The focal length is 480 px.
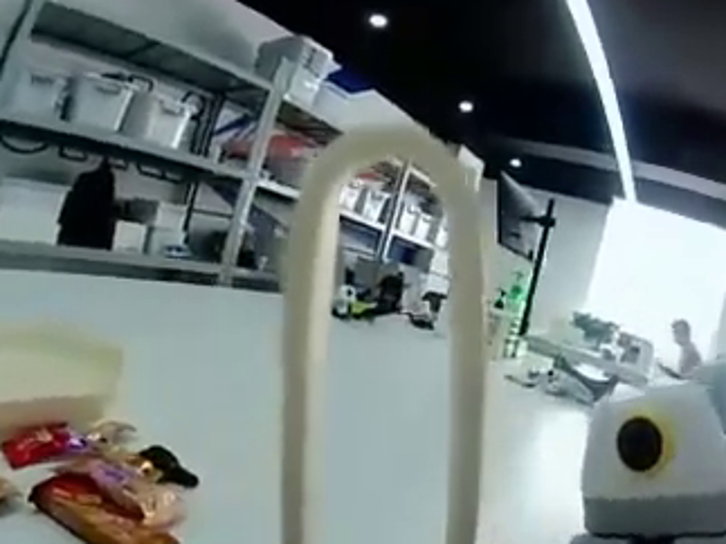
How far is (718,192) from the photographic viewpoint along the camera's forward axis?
12.676ft

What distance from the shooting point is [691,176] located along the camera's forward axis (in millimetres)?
3968

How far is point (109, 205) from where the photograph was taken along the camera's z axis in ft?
7.267

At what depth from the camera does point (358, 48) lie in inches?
150.01

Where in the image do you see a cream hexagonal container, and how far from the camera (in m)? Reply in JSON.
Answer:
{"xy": [14, 367], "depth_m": 0.346}

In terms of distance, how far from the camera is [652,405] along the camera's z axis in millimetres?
157

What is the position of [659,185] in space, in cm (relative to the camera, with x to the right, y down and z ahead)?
(346.2, -119.4, 479.8)

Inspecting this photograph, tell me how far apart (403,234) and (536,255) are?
186.6 centimetres

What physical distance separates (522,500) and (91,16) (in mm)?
2393

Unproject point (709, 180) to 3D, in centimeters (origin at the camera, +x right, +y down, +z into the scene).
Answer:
(347.0, -112.6, 385.8)

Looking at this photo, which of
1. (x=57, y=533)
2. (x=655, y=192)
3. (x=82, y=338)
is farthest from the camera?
(x=655, y=192)

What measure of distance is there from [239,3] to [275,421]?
331.5 centimetres

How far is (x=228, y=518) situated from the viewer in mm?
247

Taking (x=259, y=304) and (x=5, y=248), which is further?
(x=5, y=248)

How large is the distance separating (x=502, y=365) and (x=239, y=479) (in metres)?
1.020

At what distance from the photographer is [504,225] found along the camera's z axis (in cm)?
206.4

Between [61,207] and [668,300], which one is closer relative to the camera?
[61,207]

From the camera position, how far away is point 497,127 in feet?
16.875
